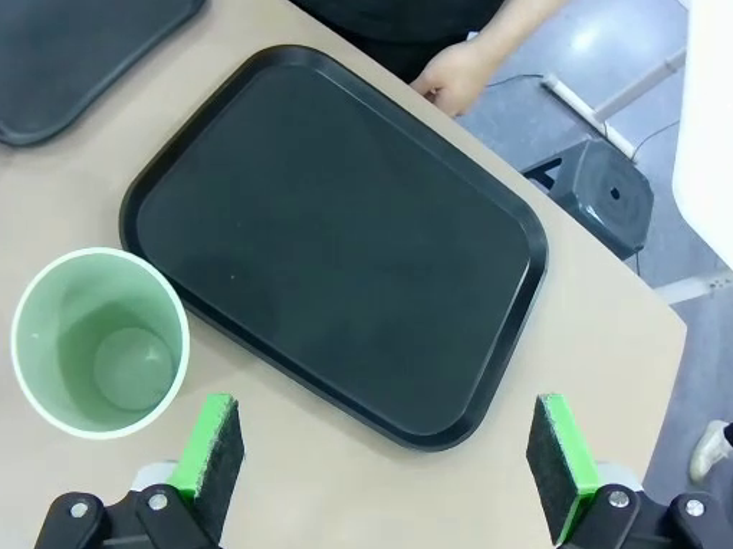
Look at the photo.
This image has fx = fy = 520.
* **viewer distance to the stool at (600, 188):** 123 centimeters
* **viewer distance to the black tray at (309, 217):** 43 centimeters
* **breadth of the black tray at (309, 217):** 35 centimeters
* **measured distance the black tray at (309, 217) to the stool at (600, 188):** 101 centimeters
